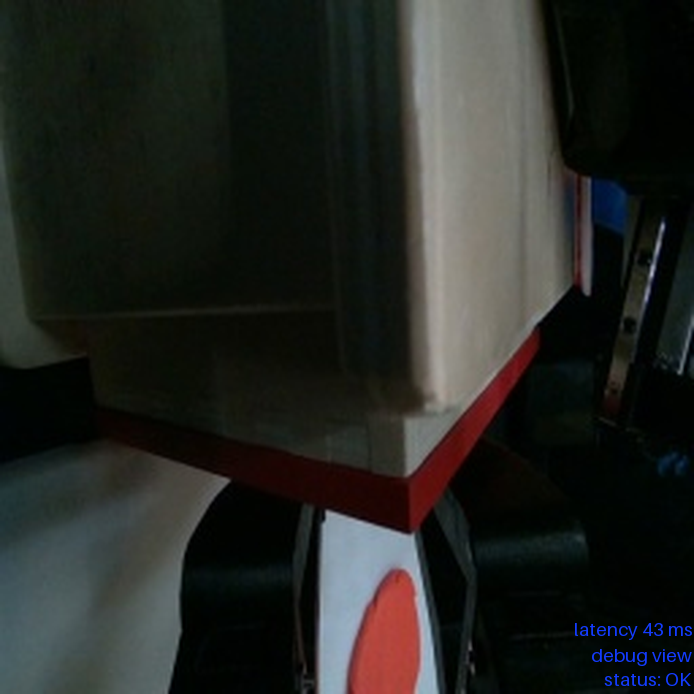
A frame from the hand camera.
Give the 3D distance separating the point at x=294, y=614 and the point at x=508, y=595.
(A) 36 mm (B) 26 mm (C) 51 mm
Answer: (A)
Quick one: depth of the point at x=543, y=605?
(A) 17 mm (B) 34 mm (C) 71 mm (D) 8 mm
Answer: (C)
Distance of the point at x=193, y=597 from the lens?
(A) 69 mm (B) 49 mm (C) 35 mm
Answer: (A)
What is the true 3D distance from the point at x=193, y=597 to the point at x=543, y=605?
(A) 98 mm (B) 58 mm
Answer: (B)
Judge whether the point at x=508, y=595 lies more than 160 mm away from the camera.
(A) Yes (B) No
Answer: (B)
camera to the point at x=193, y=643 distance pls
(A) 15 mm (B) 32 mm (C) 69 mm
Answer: (C)
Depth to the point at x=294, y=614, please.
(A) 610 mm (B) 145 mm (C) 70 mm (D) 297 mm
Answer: (C)
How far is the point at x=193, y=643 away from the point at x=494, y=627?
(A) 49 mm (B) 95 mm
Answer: (A)
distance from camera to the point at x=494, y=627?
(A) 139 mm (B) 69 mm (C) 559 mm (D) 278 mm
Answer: (B)
